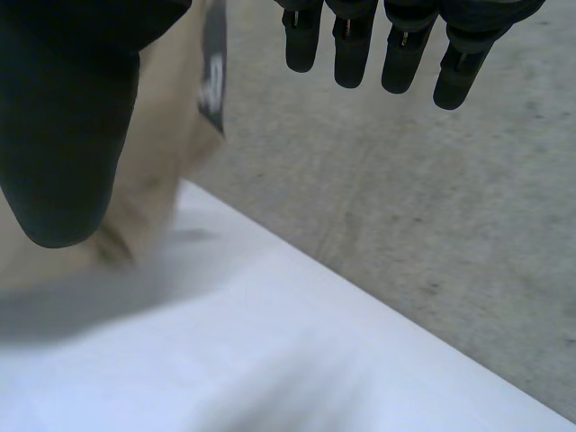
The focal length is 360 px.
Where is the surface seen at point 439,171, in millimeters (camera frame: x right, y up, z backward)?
(265, 71, -606)

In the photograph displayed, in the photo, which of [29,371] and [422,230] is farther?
[422,230]

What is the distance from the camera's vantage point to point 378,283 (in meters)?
0.67

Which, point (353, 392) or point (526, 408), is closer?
point (353, 392)

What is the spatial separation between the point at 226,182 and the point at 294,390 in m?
0.56

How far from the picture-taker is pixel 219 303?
0.46m

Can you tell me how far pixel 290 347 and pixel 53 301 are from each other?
0.26 m

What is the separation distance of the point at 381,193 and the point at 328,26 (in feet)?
1.11

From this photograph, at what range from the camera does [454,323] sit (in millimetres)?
606

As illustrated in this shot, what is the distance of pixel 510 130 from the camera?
1.800ft

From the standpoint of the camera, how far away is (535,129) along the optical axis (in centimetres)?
53.3

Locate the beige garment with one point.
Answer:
(166, 163)

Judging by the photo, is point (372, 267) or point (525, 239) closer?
point (525, 239)

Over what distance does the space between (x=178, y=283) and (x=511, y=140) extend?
1.778ft

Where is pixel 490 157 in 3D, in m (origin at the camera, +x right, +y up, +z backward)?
(0.330, 0.090, -0.566)

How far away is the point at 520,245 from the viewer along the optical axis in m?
0.55

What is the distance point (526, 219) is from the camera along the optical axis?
546 millimetres

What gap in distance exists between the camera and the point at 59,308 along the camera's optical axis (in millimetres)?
358
